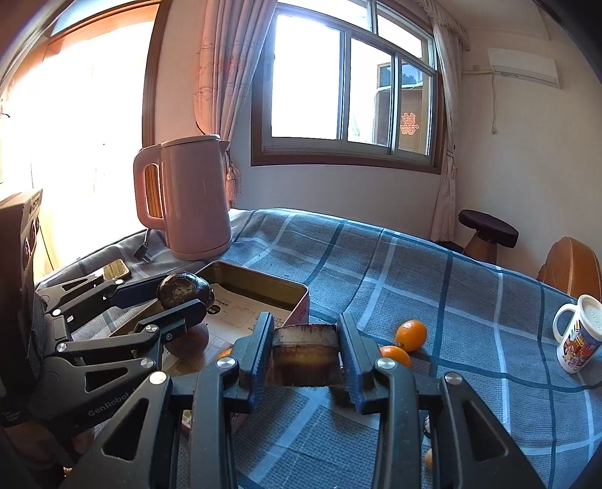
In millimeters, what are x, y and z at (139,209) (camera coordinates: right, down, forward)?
(-320, -97, 359)

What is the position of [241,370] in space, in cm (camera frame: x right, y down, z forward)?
(-2.2, 4.0, 7.4)

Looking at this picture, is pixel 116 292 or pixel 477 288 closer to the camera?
pixel 116 292

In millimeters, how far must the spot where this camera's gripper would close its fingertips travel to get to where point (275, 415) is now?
112

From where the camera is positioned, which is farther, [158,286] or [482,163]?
[482,163]

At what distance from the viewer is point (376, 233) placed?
397mm

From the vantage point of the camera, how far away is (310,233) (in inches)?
16.97

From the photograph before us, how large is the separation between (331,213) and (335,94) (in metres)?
0.820

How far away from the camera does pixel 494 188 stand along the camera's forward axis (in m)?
1.630

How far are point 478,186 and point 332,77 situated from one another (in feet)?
5.803

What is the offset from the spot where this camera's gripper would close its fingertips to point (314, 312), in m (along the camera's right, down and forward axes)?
(0.013, 0.033, 0.167)

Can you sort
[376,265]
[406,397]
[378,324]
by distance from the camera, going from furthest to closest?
[376,265]
[378,324]
[406,397]

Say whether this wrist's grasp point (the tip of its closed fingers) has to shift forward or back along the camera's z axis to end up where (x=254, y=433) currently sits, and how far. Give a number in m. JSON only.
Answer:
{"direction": "forward", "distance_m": 0.022}

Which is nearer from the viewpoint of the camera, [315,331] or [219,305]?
[315,331]

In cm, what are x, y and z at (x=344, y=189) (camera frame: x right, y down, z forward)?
(26.8, -45.6, 145.2)

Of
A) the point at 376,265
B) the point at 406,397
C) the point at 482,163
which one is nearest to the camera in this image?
the point at 406,397

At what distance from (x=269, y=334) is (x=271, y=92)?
1.275m

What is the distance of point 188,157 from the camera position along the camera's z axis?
0.337m

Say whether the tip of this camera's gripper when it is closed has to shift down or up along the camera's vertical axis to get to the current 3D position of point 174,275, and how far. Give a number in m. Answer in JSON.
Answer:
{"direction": "up", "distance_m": 0.023}

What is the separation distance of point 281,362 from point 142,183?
429mm

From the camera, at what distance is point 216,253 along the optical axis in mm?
429

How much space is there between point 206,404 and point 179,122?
116.4 cm

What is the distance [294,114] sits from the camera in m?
1.172

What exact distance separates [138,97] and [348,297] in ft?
4.045

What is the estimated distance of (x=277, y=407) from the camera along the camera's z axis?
0.177 meters

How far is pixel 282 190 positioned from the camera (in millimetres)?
1244

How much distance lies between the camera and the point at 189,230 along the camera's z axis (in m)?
0.392
